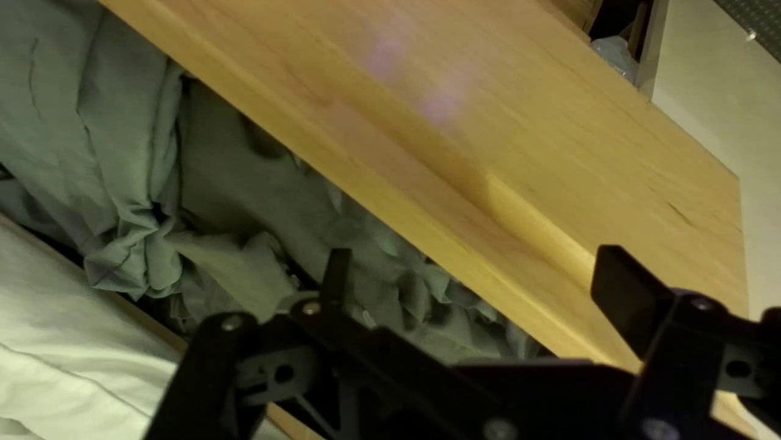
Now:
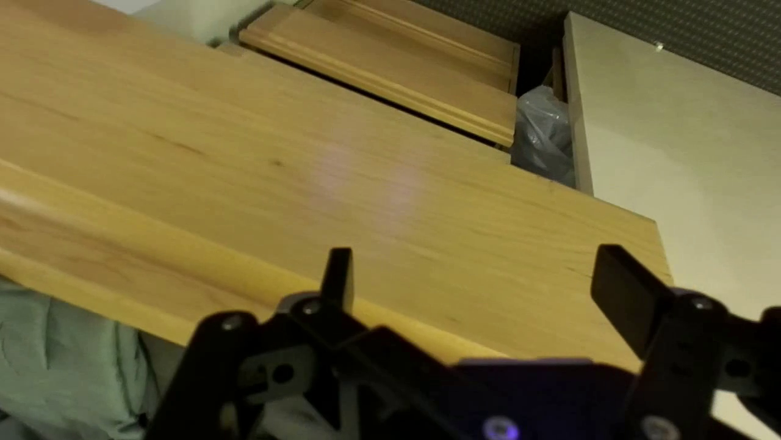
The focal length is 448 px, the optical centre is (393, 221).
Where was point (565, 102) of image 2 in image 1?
[636, 61]
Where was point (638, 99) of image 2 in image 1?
[713, 82]
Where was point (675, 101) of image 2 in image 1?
[748, 96]
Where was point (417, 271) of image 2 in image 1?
[505, 132]
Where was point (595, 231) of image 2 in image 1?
[683, 165]
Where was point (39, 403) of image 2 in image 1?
[48, 164]
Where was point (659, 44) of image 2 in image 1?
[752, 32]
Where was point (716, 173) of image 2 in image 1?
[761, 180]
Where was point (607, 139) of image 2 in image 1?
[671, 109]
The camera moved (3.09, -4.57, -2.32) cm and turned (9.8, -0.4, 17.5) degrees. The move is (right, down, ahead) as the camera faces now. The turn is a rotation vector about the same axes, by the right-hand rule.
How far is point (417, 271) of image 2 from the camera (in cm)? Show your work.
Same point in image 1: (505, 132)
Lens distortion: small
With the camera's turn undone = (505, 132) rotated by (-9.8, 0.4, -17.5) degrees = (486, 179)
Shift in y = 179 - 271 = -92 px
Pixels from centre = 179 - 221 = -42 px
Depth = (focal length * move down - pixels from centre * move ahead) / shift = (448 * (-4.57) - (-42) * (-2.32)) / (-92) = (-2047.36 - 97.44) / (-92) = -2144.8 / (-92) = 23.3 cm
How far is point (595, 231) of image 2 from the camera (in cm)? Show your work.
Same point in image 1: (683, 165)
Lens distortion: small
With the camera's turn undone = (683, 165) rotated by (-9.8, 0.4, -17.5) degrees = (662, 157)
Shift in y = 157 - 231 = -74 px
Pixels from centre = 157 - 221 = -64 px
Depth = (focal length * move down - pixels from centre * move ahead) / shift = (448 * (-4.57) - (-64) * (-2.32)) / (-74) = (-2047.36 - 148.48) / (-74) = -2195.84 / (-74) = 29.7 cm
